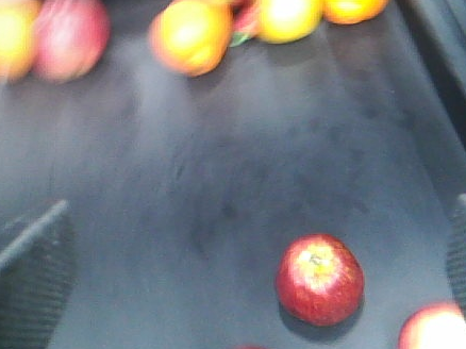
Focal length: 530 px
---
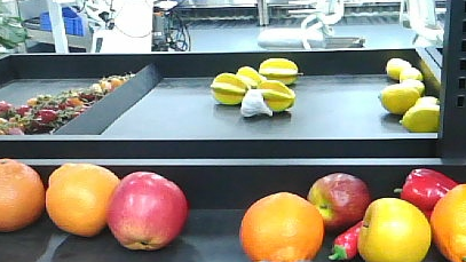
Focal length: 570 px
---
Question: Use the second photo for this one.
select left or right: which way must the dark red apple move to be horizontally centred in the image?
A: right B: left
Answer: A

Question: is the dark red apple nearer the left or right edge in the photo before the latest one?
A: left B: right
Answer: B

